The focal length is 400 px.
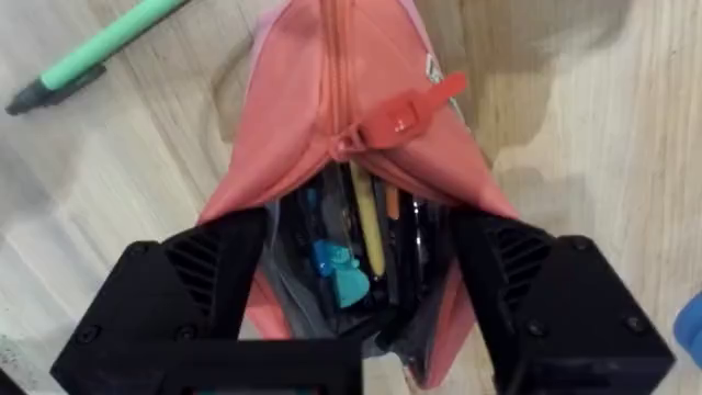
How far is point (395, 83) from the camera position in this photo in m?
0.176

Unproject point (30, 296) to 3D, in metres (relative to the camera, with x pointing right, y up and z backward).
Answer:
(-0.250, -0.080, -0.307)

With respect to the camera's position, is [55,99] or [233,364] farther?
[55,99]

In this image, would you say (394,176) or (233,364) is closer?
(233,364)

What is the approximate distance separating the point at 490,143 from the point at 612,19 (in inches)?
3.30

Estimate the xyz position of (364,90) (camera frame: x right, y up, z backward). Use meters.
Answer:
(0.004, 0.043, -0.170)

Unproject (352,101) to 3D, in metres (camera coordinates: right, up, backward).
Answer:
(-0.001, 0.038, -0.169)

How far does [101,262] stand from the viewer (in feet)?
0.946

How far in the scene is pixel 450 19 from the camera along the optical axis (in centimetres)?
20.4

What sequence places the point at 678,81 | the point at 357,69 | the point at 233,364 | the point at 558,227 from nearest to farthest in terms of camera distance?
the point at 233,364 < the point at 357,69 < the point at 678,81 < the point at 558,227

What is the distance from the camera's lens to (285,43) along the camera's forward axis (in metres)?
0.191

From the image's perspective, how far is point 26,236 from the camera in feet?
0.921

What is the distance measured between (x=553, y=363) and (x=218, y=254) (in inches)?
4.43

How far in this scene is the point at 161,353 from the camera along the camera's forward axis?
0.101 meters

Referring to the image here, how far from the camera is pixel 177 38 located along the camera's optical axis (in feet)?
0.704

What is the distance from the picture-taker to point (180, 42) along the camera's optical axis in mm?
215

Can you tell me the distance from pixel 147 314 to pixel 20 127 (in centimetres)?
20.4

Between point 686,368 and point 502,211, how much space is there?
0.276 meters

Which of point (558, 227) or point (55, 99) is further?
point (558, 227)

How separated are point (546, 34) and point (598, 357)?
165 mm

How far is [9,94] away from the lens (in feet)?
0.765

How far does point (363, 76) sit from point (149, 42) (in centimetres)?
12.6

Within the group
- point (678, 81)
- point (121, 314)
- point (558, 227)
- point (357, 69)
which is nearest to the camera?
point (121, 314)
